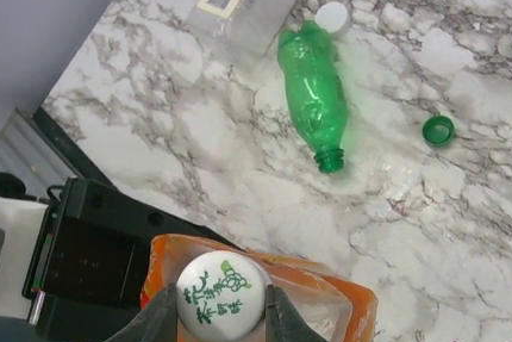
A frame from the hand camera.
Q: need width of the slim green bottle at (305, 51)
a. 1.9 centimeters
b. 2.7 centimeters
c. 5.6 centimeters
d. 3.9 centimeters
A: c
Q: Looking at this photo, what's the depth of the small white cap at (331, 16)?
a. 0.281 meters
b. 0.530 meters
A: b
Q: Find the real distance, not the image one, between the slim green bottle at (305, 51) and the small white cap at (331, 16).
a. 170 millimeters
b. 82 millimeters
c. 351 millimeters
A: b
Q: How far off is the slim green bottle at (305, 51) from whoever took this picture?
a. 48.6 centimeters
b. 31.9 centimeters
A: a
